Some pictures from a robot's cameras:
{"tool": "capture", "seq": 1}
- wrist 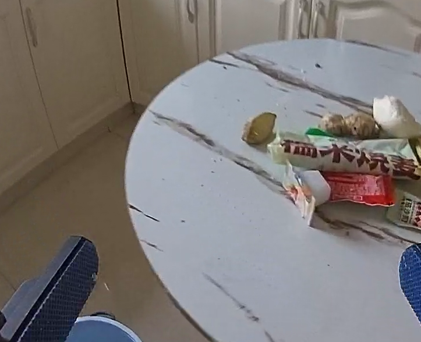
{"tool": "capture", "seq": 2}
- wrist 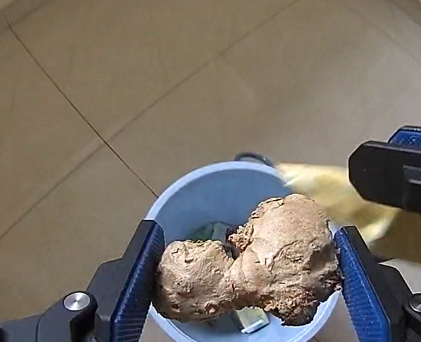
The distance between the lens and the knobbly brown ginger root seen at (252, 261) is 10.1 centimeters.
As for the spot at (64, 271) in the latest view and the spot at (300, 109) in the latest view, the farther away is the spot at (300, 109) in the latest view.
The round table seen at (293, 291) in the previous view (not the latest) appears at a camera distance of 23.1 centimeters.
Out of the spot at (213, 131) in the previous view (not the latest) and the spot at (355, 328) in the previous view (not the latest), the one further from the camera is the spot at (213, 131) in the previous view (not the latest).
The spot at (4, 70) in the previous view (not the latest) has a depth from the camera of 110.3 centimeters.
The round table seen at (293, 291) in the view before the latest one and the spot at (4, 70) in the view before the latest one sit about 122.3 centimeters from each other.
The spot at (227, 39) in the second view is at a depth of 91.0 centimeters.
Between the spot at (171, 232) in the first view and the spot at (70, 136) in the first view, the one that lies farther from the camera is the spot at (70, 136) in the first view.
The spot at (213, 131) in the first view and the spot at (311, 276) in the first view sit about 18.5 centimeters from each other.
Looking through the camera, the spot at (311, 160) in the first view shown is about 31.8 centimeters away.
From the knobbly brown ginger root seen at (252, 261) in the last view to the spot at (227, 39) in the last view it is 88.5 centimeters.
